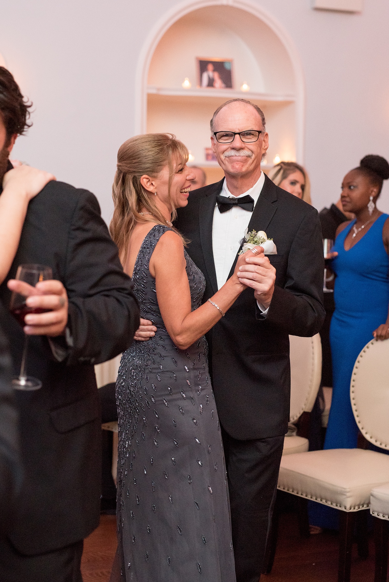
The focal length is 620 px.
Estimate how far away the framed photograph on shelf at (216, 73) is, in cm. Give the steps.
Edge pixels: (198, 73), (232, 73)
Actual span ≈ 27.1 cm
Span in the image = 232 - 198 = 34 px
Distance from the camera = focal length · actual span / span in the image = 620 · 27.1 / 34 = 494.2 cm
